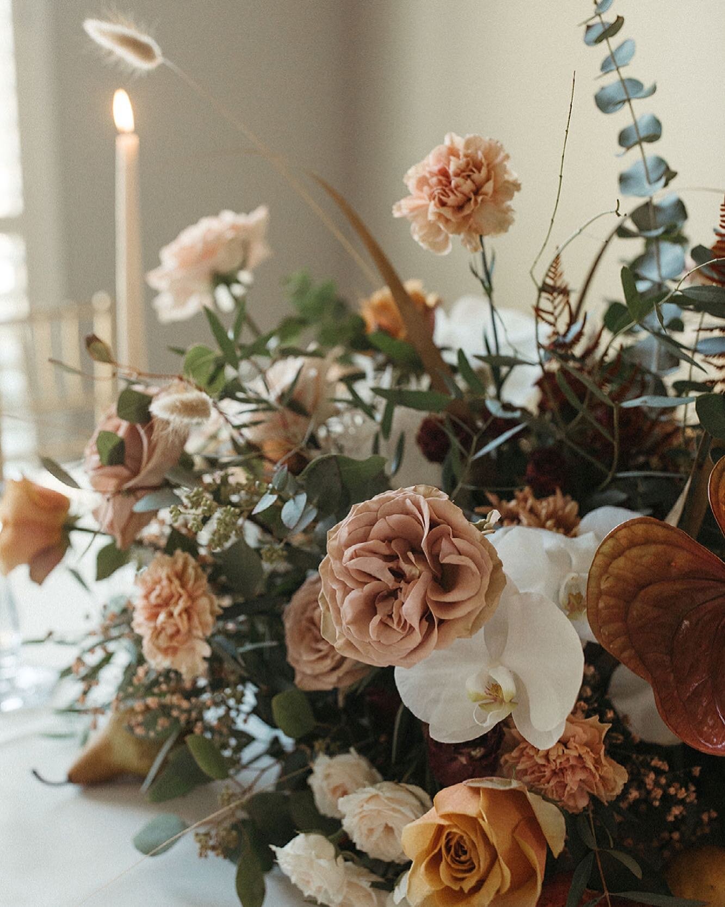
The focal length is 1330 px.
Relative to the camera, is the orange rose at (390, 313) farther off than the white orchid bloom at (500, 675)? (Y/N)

Y

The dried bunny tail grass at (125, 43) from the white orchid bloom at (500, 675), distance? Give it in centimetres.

Roughly 41.7 centimetres

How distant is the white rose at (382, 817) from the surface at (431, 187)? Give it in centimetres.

Roughly 30.1 centimetres

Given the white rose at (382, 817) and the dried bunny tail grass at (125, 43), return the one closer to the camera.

The white rose

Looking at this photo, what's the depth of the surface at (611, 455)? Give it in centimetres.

Roughly 73.9 centimetres

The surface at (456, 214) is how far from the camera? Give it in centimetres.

Roughly 64.4 centimetres

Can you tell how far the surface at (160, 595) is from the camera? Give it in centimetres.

Roughly 68.3 centimetres

